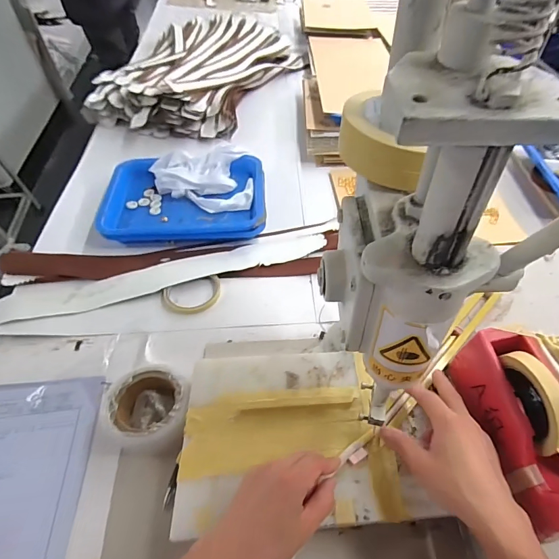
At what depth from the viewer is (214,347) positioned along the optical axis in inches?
22.70

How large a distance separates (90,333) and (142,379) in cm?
14.0

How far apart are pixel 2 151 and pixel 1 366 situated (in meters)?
1.419

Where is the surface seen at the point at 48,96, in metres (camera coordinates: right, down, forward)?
(-1.057, -0.846, 2.019)

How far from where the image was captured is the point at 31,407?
1.714ft

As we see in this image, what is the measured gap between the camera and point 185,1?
1.483 m

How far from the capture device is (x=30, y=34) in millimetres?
1929

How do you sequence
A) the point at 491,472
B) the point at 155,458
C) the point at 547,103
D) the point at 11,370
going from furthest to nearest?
the point at 11,370
the point at 155,458
the point at 491,472
the point at 547,103

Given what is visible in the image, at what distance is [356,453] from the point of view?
39.9 centimetres

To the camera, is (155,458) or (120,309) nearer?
(155,458)

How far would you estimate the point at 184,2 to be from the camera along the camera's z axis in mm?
1476

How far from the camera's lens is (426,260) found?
0.219 metres

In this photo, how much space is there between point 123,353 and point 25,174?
1.572 m

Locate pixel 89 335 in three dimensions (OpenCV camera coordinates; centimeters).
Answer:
(-27.0, 8.5, 59.6)

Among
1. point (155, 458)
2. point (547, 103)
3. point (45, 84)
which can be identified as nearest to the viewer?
point (547, 103)

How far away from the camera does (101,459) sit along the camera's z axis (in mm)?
476

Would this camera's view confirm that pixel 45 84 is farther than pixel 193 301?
Yes

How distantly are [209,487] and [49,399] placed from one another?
26.9 cm

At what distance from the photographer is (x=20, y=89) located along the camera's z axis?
71.74 inches

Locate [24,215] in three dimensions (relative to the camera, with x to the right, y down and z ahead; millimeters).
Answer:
(-964, -238, 1648)

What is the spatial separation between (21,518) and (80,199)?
1.771ft

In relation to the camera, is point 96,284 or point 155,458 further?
point 96,284

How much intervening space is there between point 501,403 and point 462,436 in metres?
0.064
